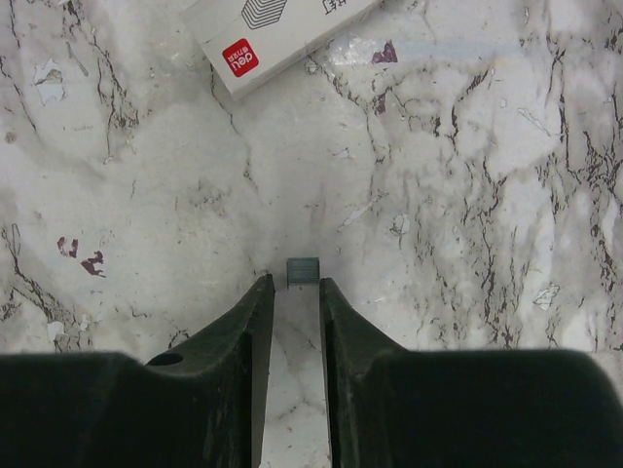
Fingertips to the small white staple box at pixel (x=251, y=39), what's the distance in millimeters? 87
